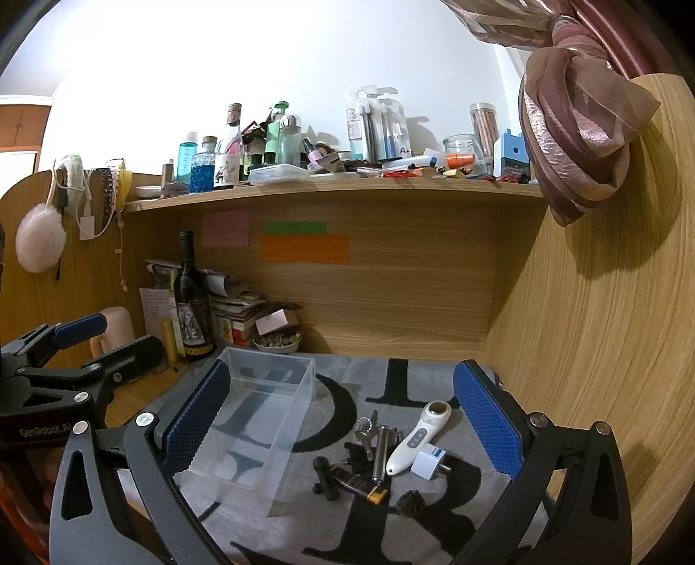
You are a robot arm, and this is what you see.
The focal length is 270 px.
> camera to the spot at pixel (525, 207) distance pls
I need it in centimeters.
It's roughly 34.4 cm from the lens.
> Depth order question: does the spot at pixel (407, 148) come after the spot at pixel (532, 318) going away from the camera? Reply YES or NO.
YES.
> What distance is the spot at pixel (526, 379) from the camera at (centimeters)?
Looks like 31.1 cm.
> What's the depth to the spot at pixel (352, 118) (centimeters)?
Depth: 45.2 cm.
> Who's closer to the camera, the spot at pixel (420, 373) or the spot at pixel (183, 216)?
The spot at pixel (420, 373), I think.
> What is the distance between the spot at pixel (420, 373) and the spot at pixel (532, 318), measured point to point (centimeters)?
About 24.4 cm apart.
> how far is the spot at pixel (407, 148) from the spot at pixel (525, 207) in real life
I need it in centimeters.
Roughly 24.8 cm.
